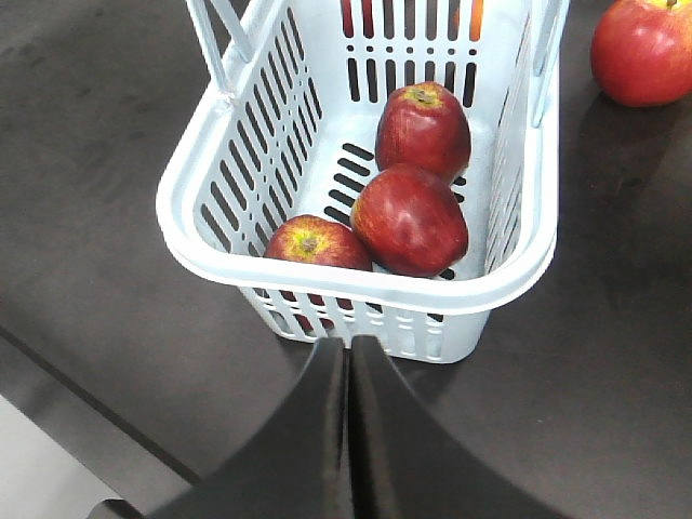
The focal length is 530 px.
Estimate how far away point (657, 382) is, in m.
0.348
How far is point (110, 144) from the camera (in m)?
0.526
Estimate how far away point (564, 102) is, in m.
0.502
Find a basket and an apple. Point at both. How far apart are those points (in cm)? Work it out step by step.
Basket: pixel (277, 143), depth ≈ 39.4 cm
Apple: pixel (407, 218), depth ≈ 34.5 cm
Gap across the image ≈ 10.7 cm
Depth gap = 39.4 - 34.5 = 4.9 cm
Distance = sqrt(gap across the image^2 + depth gap^2) = sqrt(10.7^2 + 4.9^2) = 11.8 cm
